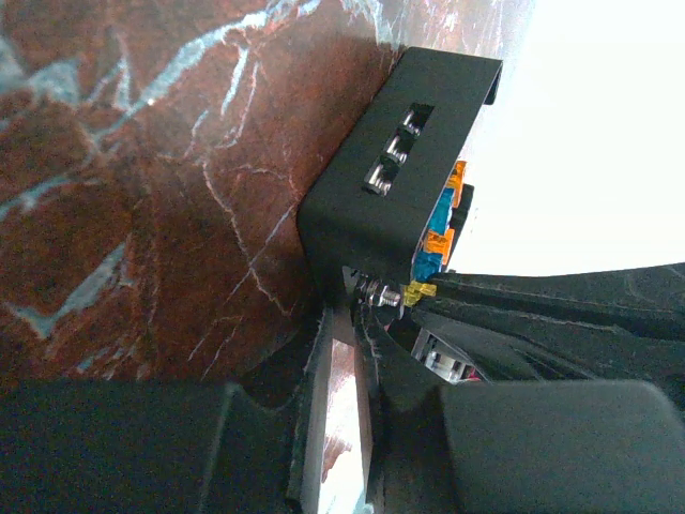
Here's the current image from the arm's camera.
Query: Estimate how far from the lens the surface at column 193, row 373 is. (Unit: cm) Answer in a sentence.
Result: The camera sees the surface at column 193, row 373 at a depth of 8.9 cm.
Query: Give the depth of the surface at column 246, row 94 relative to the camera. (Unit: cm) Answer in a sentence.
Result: The surface at column 246, row 94 is at a depth of 7.5 cm.
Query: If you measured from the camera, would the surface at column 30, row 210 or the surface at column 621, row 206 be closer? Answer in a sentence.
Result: The nearer to the camera, of the surface at column 30, row 210 and the surface at column 621, row 206, is the surface at column 30, row 210.
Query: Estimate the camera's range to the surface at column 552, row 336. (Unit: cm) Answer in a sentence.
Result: The picture puts the surface at column 552, row 336 at a depth of 11.9 cm.
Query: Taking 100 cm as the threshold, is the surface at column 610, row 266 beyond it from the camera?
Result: No
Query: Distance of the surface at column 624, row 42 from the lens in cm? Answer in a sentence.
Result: Along the camera's viewing axis, the surface at column 624, row 42 is 55.8 cm out.
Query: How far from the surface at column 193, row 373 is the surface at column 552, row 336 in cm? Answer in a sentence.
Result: The actual distance between the surface at column 552, row 336 and the surface at column 193, row 373 is close to 9.7 cm.
